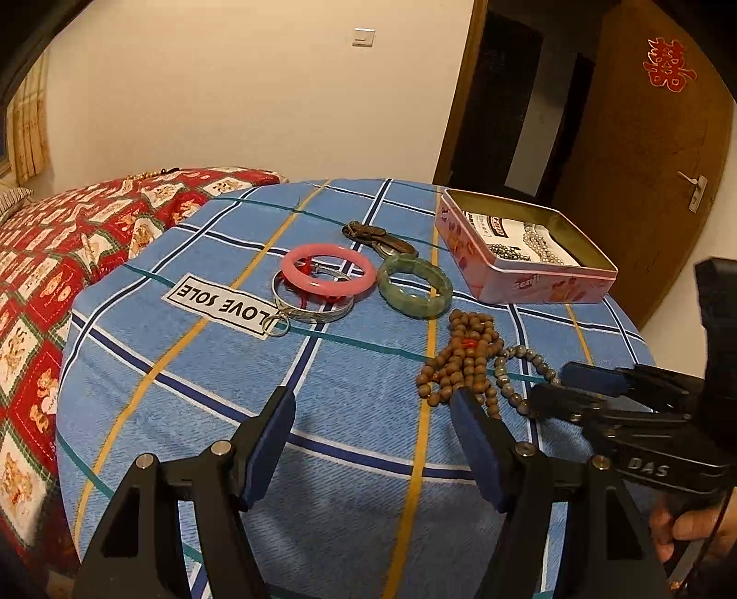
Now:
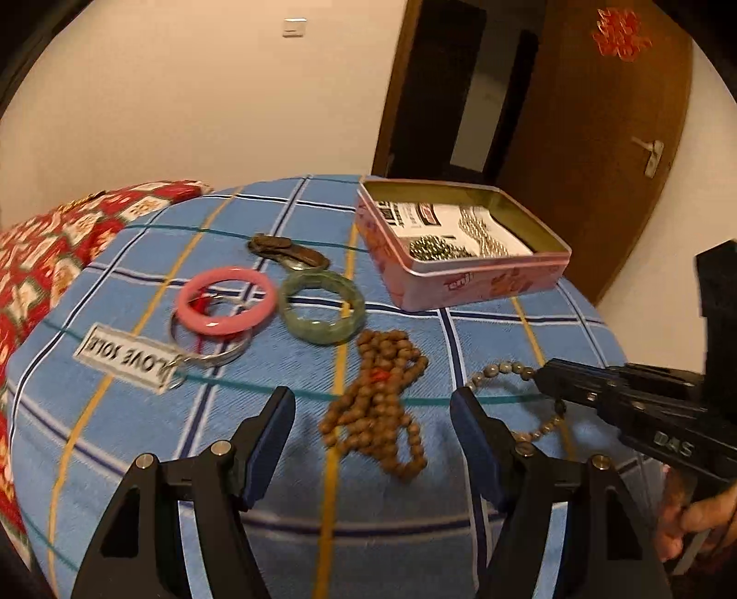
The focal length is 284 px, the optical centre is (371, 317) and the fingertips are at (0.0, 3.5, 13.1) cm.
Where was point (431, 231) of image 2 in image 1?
[500, 241]
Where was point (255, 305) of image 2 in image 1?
[356, 278]
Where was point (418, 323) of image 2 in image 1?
[492, 312]
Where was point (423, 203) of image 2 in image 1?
[493, 216]
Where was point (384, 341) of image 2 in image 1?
[474, 318]
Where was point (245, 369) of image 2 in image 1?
[348, 328]
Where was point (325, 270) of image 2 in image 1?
[417, 258]
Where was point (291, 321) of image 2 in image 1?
[392, 293]
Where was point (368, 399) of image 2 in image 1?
[461, 360]
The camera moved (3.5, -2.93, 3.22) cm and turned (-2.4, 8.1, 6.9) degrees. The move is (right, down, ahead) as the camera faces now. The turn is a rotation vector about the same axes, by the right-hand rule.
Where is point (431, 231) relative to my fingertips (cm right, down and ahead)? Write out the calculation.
Match in image 1: (500, 241)
Lens distortion: too large to triangulate
Depth by eye ≈ 30.6 cm
Right of the camera ≈ 6.8 cm
Down from the camera ≈ -9.7 cm
From the fingertips = (right, down, depth) − fingertips = (6.8, -9.7, 30.6) − (0.0, 3.5, 13.1) = (6.8, -13.2, 17.5) cm
Between the fingers? no
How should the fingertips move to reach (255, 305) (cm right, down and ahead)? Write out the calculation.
Match in image 1: (356, 278)
Lens distortion: too large to triangulate
Depth by eye ≈ 18.5 cm
Right of the camera ≈ -8.0 cm
Down from the camera ≈ -0.8 cm
From the fingertips = (right, down, depth) − fingertips = (-8.0, -0.8, 18.5) − (0.0, 3.5, 13.1) = (-8.0, -4.3, 5.4) cm
Between the fingers? no
